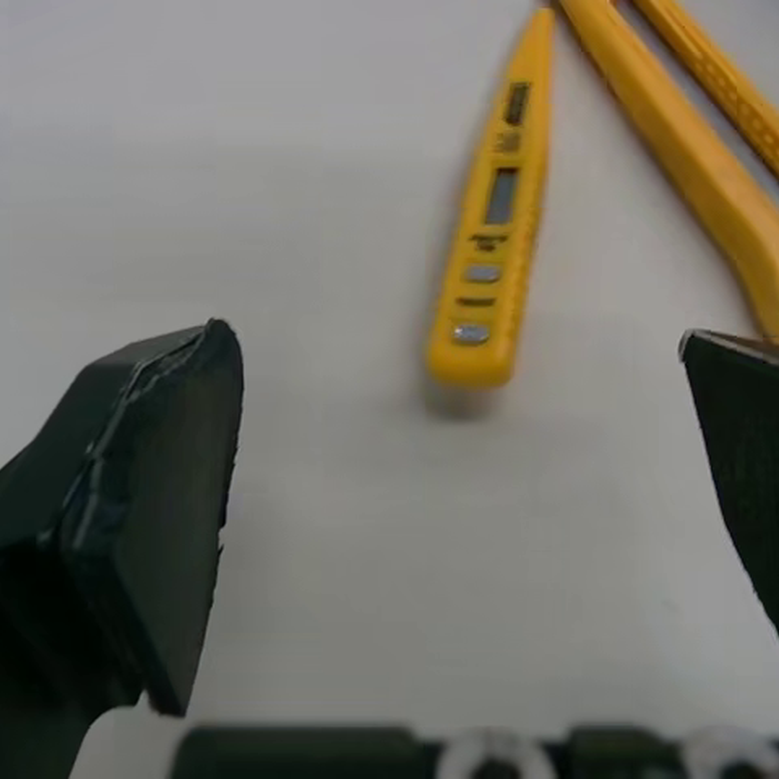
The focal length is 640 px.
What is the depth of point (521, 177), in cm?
16.0
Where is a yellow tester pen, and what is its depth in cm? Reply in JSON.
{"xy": [474, 336], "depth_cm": 13.4}
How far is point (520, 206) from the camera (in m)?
0.154
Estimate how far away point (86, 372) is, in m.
0.069
